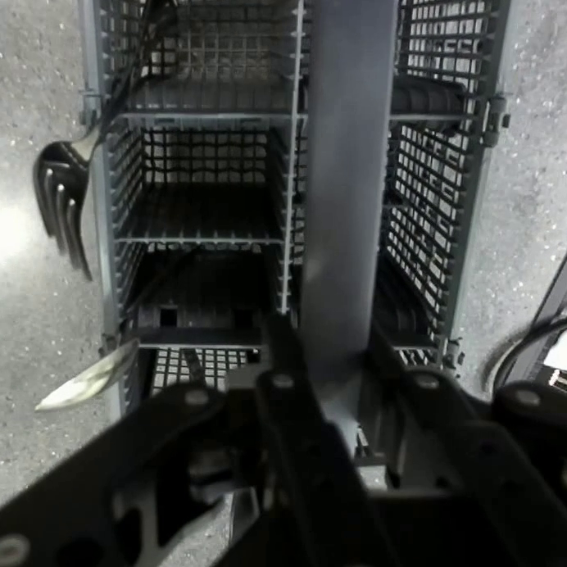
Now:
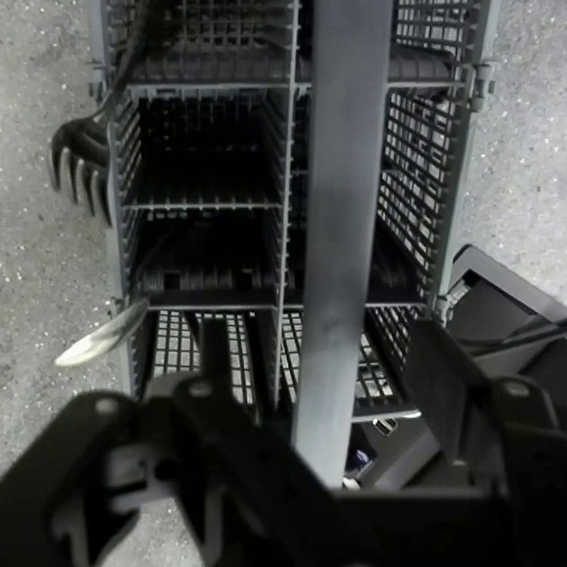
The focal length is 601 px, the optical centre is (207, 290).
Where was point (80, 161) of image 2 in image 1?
moved
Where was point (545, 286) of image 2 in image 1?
out of view
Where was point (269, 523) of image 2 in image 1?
on the gripper
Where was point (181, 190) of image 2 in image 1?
moved
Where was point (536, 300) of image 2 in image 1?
out of view
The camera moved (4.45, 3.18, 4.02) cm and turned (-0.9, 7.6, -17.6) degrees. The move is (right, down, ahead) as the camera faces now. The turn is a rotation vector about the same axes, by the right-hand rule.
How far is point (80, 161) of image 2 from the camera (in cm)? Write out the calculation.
Match in image 1: it moved, so can't triangulate
Estimated depth ≈ 22.6 cm
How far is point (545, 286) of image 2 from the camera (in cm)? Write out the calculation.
Match in image 1: out of view, so can't triangulate
Estimated depth ≈ 40.7 cm
